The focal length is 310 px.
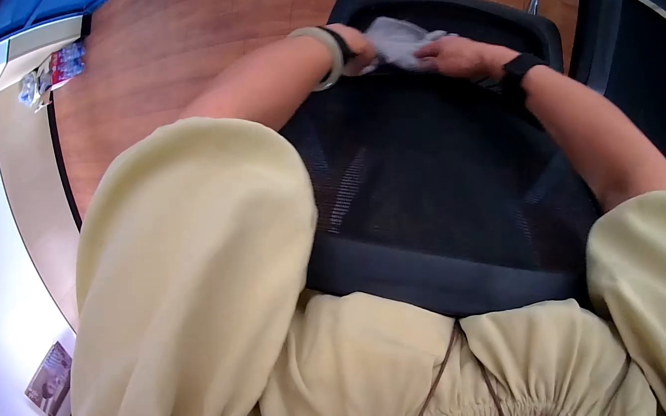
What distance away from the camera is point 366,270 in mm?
185

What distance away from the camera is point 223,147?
0.151m

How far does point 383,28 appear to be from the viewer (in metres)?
0.457

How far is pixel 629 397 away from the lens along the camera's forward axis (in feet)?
0.228

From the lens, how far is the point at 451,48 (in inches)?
12.61

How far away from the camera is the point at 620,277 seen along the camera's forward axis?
10.9 cm

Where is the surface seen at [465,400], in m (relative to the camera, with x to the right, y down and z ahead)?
(0.065, 0.098, 0.122)

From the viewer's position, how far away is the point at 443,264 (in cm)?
17.6

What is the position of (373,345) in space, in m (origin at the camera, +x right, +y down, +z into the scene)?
(0.018, 0.066, 0.135)

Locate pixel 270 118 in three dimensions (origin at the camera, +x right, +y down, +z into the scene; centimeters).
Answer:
(-5.8, -8.0, 26.1)

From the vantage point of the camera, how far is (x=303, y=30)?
0.277 m

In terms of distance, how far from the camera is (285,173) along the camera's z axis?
16.4 centimetres
